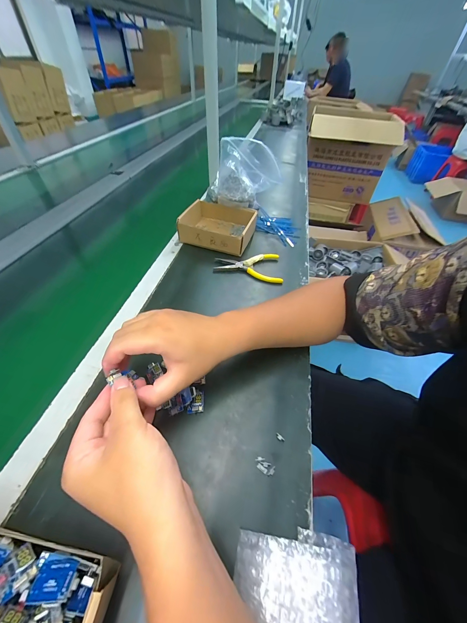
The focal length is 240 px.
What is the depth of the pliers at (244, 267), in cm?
52.9
